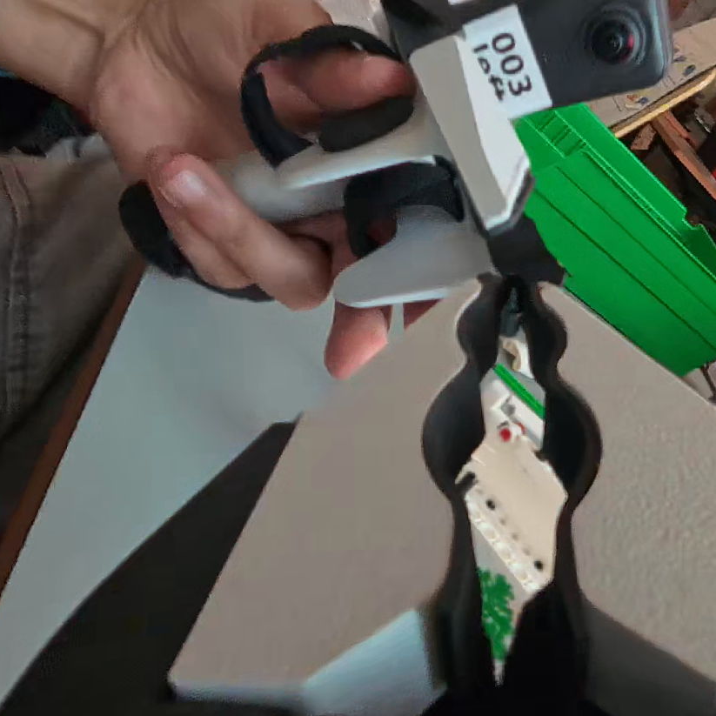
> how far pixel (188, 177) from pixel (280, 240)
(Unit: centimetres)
3.3 centimetres
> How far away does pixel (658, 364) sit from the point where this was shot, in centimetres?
9.8 centimetres
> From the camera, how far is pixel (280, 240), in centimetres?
23.5 centimetres
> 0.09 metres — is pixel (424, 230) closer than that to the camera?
no
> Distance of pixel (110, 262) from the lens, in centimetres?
42.3 centimetres
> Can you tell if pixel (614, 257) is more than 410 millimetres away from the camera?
yes
